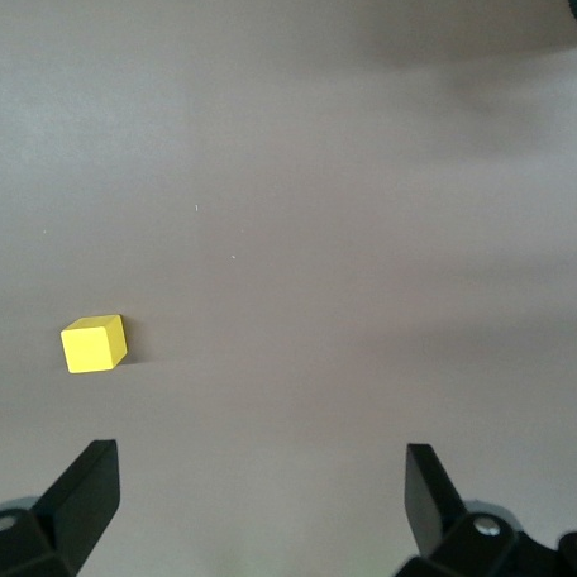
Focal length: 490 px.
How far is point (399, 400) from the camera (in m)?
0.587
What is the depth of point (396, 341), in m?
0.572
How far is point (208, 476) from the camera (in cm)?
60.9
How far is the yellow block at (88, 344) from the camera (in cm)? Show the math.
Actual size ≈ 6.3 cm
Endpoints: (64, 349), (124, 339)
Apparent size = √((124 - 64)² + (349 - 339)²) = 61 px
Depth = focal length · actual size / apparent size = 490 · 6.3 / 61 = 50.6 cm
